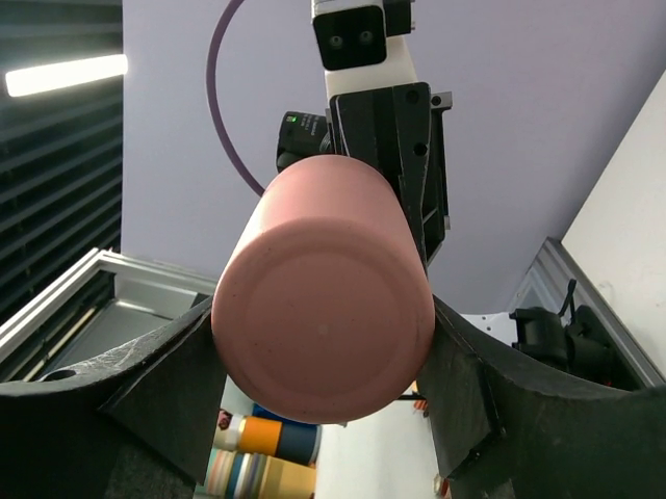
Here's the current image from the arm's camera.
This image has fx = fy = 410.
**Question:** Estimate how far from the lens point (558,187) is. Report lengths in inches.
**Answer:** ~30.2 inches

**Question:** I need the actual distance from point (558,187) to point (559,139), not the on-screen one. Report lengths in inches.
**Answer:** ~3.7 inches

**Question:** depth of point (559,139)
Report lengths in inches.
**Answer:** ~28.5 inches

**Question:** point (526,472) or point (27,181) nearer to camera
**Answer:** point (526,472)

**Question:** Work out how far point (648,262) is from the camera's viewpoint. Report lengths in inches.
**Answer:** ~22.0 inches

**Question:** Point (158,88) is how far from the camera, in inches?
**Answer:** ~28.7 inches

